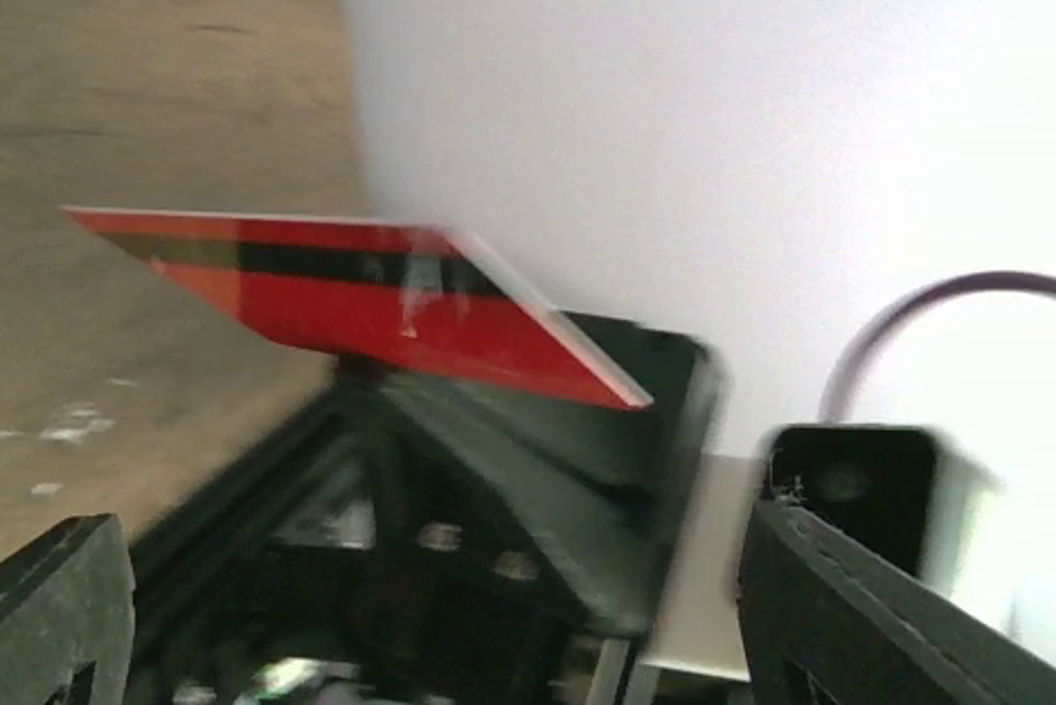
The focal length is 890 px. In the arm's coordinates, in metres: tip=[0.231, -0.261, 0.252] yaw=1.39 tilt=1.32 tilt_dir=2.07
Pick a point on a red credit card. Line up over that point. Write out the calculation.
Red credit card: at (413, 298)
Spot straight below the gripper: left of the image
Error right in the image: about 0.031 m
Error up in the image: about 0.034 m
Image right, in the arm's axes = (cos(yaw), sin(yaw)) = (cos(1.39), sin(1.39)) = (0.180, 0.984)
Image up, in the arm's axes = (-sin(yaw), cos(yaw)) = (-0.984, 0.180)
Move = error right * image right + error up * image up = 0.031 * (0.180, 0.984) + 0.034 * (-0.984, 0.180) = (-0.028, 0.037) m
New position = tip + move = (0.231, -0.261) + (-0.028, 0.037) = (0.203, -0.224) m
Distance to move = sqrt((-0.028)^2 + 0.037^2) = 0.046 m
Already lined up (within 0.02 m)? 0.046 >= 0.02, so no
